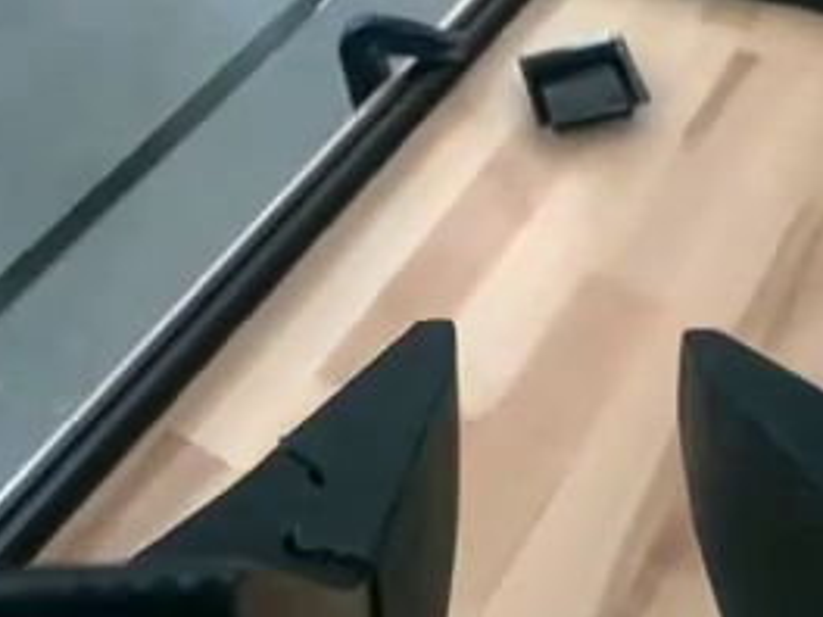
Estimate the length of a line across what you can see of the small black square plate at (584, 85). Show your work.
Actual size ≈ 5.9 cm
Edge pixels: (533, 95), (636, 74)
Size in pixels = √((636 - 533)² + (95 - 74)²) = 105 px
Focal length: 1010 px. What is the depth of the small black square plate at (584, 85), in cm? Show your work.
Depth = focal length · actual size / size in pixels = 1010 · 5.9 / 105 = 56.8 cm
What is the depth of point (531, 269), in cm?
49.9
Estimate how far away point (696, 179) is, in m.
0.52
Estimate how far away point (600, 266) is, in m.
0.49
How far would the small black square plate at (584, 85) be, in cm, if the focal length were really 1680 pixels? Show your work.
Depth = focal length · actual size / size in pixels = 1680 · 5.9 / 105 = 94.4 cm
